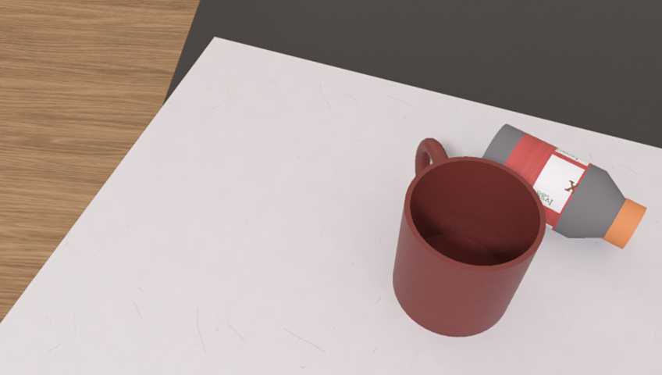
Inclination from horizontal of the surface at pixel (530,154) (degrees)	11°
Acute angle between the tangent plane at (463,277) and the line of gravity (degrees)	0°
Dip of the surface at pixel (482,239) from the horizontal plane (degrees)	89°
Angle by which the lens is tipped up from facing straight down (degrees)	38°
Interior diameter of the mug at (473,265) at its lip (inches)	3 in
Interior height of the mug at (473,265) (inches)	3 in
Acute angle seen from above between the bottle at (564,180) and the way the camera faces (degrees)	54°
